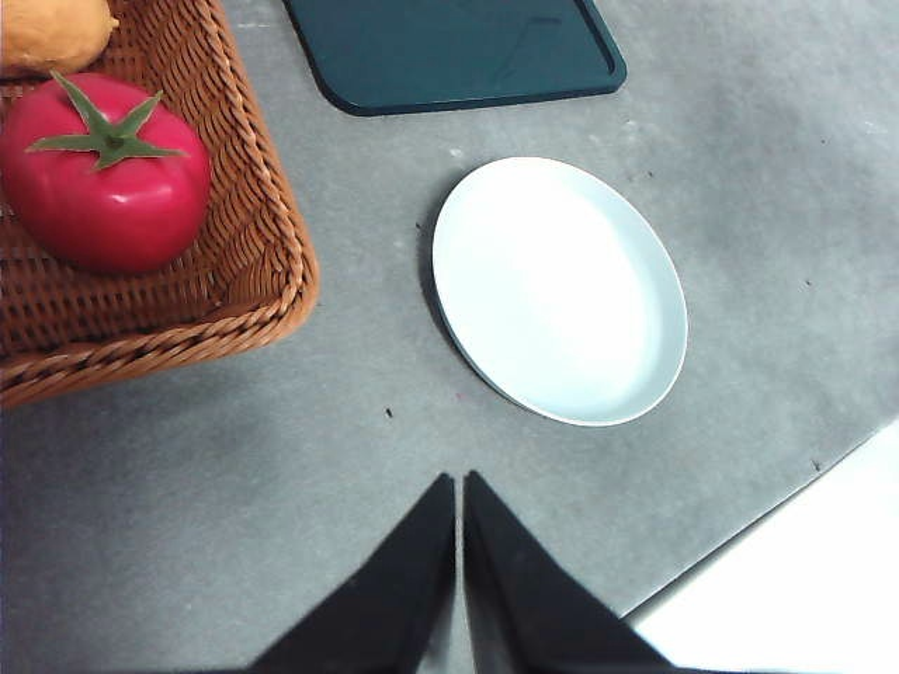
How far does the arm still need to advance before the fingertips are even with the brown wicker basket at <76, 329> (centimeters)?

16.9 centimeters along the approach axis.

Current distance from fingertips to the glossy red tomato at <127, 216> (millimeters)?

That's about 199 millimeters.

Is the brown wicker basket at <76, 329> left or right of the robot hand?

Left, no doubt.

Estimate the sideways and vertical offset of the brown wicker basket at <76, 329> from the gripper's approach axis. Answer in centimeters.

Go 17.5 centimeters left and 2.7 centimeters down.

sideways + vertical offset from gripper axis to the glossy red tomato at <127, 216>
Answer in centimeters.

Move the gripper 13.1 centimeters left and 2.7 centimeters up.

